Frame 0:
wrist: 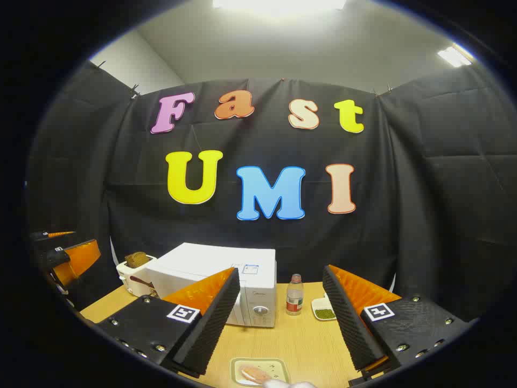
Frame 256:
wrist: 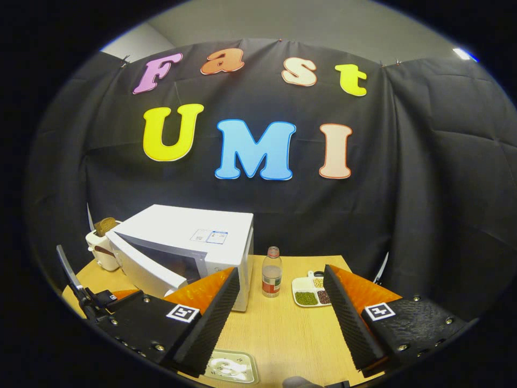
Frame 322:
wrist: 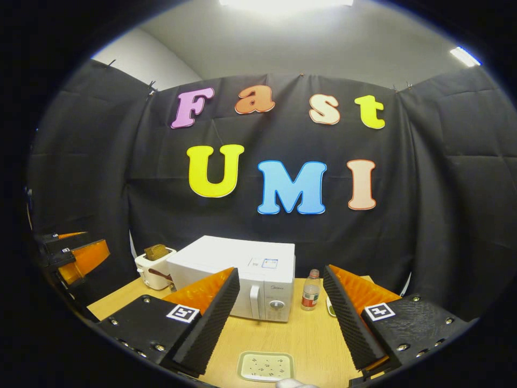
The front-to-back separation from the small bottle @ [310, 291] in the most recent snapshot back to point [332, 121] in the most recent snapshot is 14 in.
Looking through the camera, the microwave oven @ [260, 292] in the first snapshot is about 15 in away.
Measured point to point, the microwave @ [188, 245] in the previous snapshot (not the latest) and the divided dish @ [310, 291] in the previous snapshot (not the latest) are 16 in apart.
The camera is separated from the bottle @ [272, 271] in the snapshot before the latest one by 17 in.
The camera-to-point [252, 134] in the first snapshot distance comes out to 35 in.
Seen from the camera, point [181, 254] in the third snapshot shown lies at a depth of 21 in.
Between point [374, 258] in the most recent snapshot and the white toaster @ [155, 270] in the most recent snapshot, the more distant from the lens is point [374, 258] in the most recent snapshot.
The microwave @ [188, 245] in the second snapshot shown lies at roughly 14 in from the camera.
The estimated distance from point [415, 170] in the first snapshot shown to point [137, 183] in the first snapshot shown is 62 in.
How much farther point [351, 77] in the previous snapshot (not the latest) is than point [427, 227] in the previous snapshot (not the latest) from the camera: 7 in.
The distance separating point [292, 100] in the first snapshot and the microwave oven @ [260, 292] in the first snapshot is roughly 43 in.
